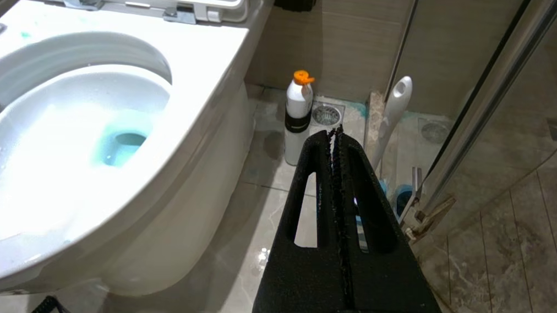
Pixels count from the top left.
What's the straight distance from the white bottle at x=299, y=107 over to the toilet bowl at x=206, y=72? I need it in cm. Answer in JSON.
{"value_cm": 28.2}
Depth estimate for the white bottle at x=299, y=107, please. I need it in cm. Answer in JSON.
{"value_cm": 76.4}
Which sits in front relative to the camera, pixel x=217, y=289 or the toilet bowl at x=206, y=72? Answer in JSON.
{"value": "toilet bowl at x=206, y=72"}
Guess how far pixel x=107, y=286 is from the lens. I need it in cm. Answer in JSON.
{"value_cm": 68.8}
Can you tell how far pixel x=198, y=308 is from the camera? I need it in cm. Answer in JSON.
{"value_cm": 70.0}
